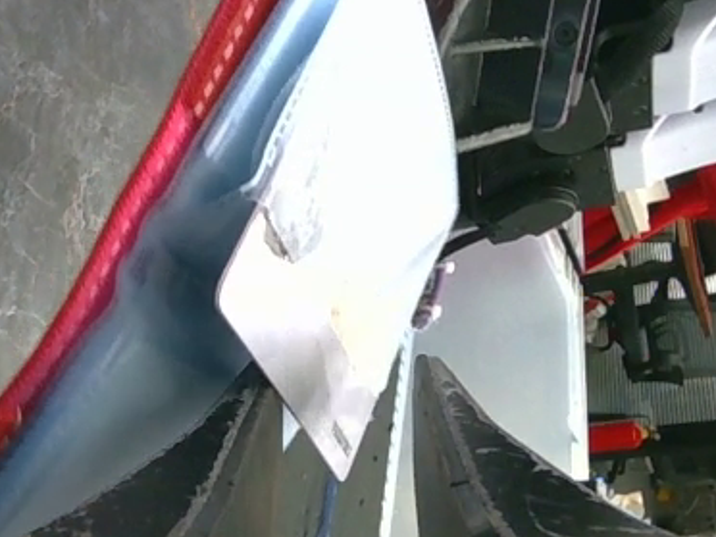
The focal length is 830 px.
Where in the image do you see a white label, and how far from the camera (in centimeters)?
[366,199], 14.5 centimeters

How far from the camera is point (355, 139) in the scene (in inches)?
5.40

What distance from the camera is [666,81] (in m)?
0.345

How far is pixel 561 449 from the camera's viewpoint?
817 mm

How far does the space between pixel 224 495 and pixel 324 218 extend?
5.8cm

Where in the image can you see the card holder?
(170,141)

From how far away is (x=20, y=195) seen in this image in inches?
10.34

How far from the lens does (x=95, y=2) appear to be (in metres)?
0.313

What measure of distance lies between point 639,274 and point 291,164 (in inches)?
149.18

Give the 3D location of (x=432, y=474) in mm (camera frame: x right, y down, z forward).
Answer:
(9, 26, 106)

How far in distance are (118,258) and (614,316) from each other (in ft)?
12.827

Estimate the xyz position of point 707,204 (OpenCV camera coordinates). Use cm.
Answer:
(57.3, -10.4, 136.3)

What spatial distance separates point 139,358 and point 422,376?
0.142 ft

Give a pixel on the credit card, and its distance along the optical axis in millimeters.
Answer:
(343, 256), 142 millimeters

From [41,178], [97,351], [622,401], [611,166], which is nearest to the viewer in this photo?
[97,351]

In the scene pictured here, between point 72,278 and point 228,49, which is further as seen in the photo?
point 72,278

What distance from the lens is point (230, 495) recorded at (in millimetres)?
87

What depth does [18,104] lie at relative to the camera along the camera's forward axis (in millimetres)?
268

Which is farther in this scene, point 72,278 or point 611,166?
point 611,166

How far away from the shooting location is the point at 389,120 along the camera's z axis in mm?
147
